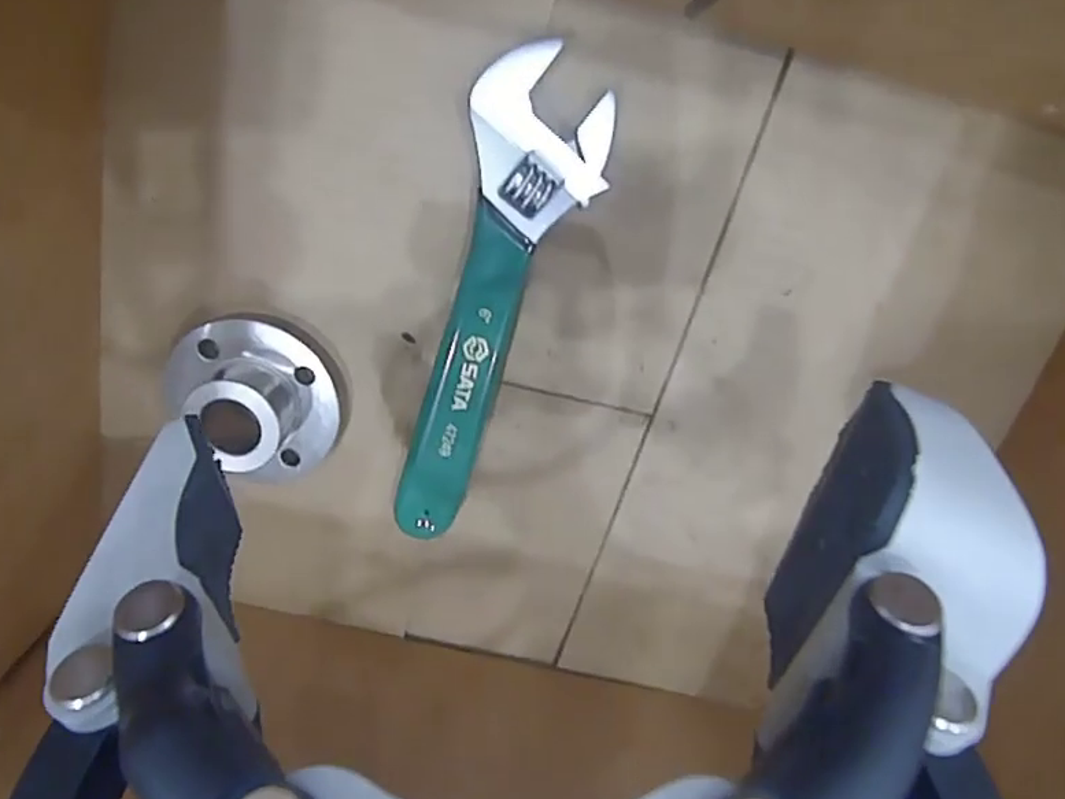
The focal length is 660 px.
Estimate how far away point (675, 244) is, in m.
0.189
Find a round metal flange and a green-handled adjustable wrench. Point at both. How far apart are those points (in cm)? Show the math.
Round metal flange: at (262, 391), depth: about 19.1 cm
Green-handled adjustable wrench: at (536, 176), depth: about 17.7 cm
Difference across the image: about 9.9 cm
Depth difference = 19.1 - 17.7 = 1.4 cm
Distance = sqrt(difference across the image^2 + depth difference^2) = sqrt(9.9^2 + 1.4^2) = 10.0 cm
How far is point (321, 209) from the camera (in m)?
0.188
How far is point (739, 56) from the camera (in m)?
0.168
